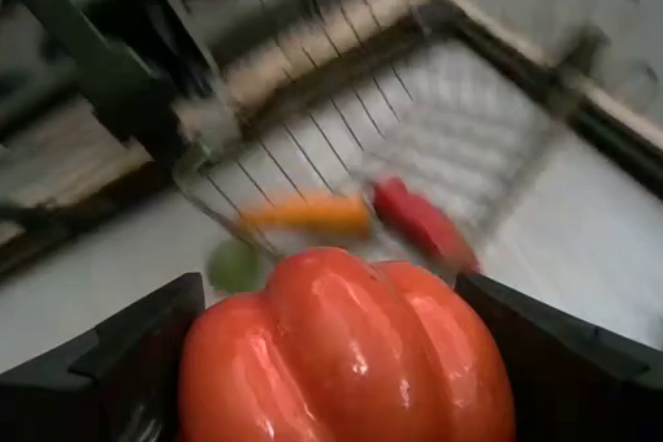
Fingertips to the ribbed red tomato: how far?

About 1.7 inches.

